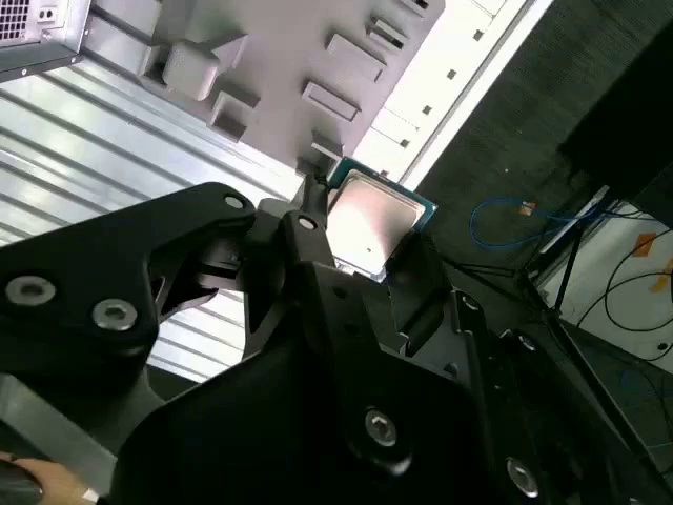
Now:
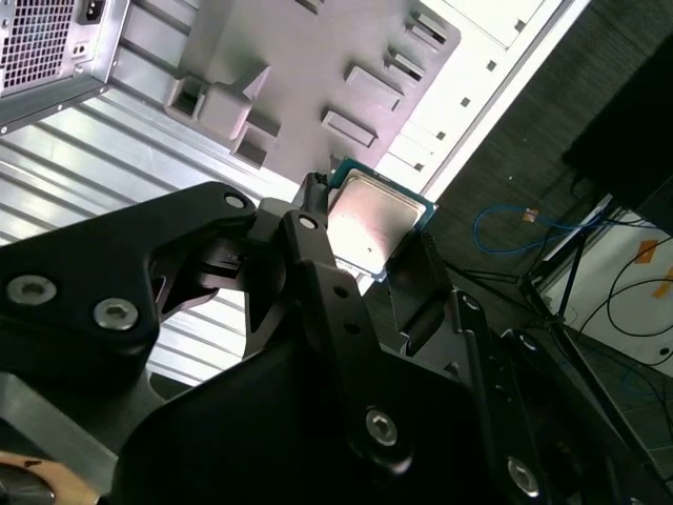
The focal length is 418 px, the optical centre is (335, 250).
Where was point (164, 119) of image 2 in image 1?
[141, 92]
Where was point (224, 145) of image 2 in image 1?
[201, 118]
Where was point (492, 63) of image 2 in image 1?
[479, 33]
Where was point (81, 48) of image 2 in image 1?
[48, 13]
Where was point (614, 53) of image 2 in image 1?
[610, 42]
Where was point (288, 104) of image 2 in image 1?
[268, 76]
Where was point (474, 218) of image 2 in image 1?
[470, 211]
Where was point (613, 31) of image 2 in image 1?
[609, 20]
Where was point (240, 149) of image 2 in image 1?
[217, 122]
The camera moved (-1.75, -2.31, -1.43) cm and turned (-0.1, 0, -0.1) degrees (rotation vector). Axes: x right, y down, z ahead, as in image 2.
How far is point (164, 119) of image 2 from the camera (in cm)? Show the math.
Same point in image 1: (141, 92)
Lens distortion: small
With the camera's turn undone = (141, 92) rotated by (0.1, 0, 0.1) degrees = (141, 91)
Parallax in y = 91 − 119 = -28 px
Pixels from centre = 91 − 250 = -159 px
Depth = (focal length × move down − pixels from centre × move ahead) ÷ parallax = (418 × (-2.31) − (-159) × (-1.43)) ÷ (-28) = (-965.58 − 227.37) ÷ (-28) = -1192.95 ÷ (-28) = 42.6 cm
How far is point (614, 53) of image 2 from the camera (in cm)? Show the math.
Same point in image 1: (610, 42)
Lens distortion: small
With the camera's turn undone = (610, 42) rotated by (0.1, 0, 0.1) degrees = (611, 42)
Parallax in y = 42 − 53 = -11 px
Pixels from centre = 42 − 250 = -208 px
Depth = (focal length × move down − pixels from centre × move ahead) ÷ parallax = (418 × (-2.31) − (-208) × (-1.43)) ÷ (-11) = (-965.58 − 297.44) ÷ (-11) = -1263.02 ÷ (-11) = 114.8 cm
